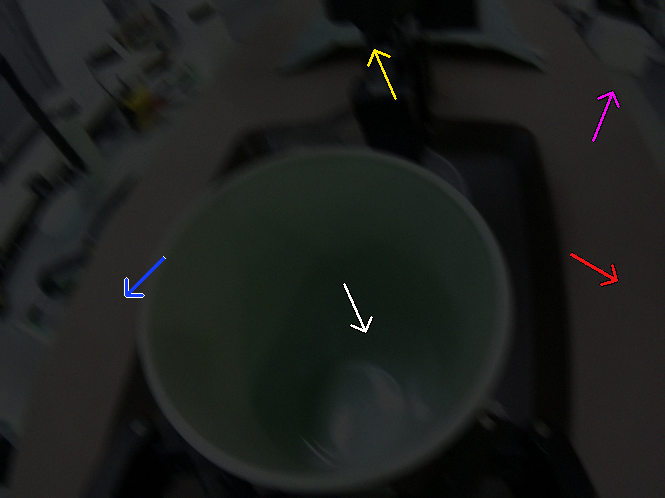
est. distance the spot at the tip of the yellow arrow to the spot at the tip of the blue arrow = 29.5 cm
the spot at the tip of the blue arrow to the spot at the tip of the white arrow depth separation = 14.8 cm
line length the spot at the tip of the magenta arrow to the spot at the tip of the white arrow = 45.1 cm
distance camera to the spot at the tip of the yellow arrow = 17.8 cm
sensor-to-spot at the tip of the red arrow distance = 22.8 cm
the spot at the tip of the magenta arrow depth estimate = 35.0 cm
